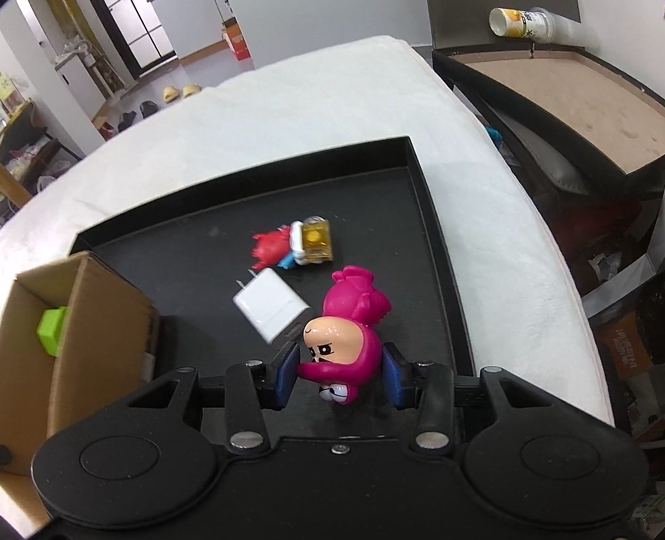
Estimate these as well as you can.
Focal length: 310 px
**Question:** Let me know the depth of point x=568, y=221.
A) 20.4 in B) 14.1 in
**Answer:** B

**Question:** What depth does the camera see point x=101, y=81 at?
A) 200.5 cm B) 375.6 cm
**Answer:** A

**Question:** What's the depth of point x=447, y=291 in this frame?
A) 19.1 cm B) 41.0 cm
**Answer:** A

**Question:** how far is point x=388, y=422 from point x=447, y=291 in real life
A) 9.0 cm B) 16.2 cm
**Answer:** A

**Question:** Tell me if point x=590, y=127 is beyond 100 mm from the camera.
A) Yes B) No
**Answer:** A

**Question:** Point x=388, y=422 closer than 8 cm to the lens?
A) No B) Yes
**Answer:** A

